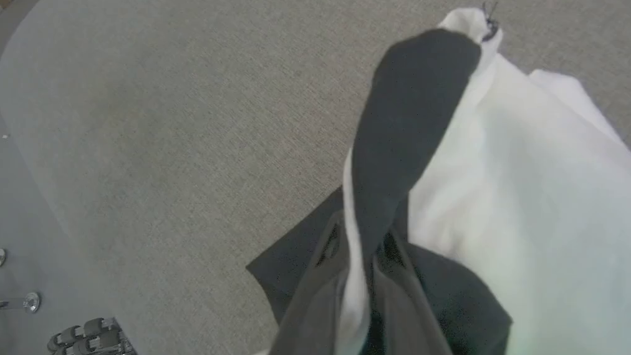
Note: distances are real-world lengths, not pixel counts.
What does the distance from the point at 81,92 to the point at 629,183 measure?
33.8 centimetres

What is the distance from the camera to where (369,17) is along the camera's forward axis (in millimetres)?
183

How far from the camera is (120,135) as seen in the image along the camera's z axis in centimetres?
21.1

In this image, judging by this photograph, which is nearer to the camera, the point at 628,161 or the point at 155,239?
the point at 628,161

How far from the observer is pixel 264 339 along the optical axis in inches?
5.45

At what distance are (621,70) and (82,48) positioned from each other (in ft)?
1.184

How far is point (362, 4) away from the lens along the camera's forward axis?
18.9 cm

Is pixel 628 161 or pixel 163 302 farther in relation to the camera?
pixel 163 302

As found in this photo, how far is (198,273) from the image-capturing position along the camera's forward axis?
15.9cm

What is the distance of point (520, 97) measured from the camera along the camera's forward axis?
0.137 m

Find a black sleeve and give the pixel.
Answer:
(410, 111)

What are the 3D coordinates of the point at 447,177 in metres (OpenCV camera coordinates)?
(0.061, 0.000, 0.137)

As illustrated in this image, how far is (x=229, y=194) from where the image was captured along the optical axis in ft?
0.550

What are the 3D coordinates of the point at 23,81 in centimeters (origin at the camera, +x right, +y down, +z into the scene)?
(-24.9, -8.2, 27.8)

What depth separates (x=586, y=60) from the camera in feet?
0.450

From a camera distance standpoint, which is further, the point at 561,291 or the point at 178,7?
the point at 178,7

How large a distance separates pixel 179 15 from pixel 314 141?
15.8cm

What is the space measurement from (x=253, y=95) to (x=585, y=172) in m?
0.172
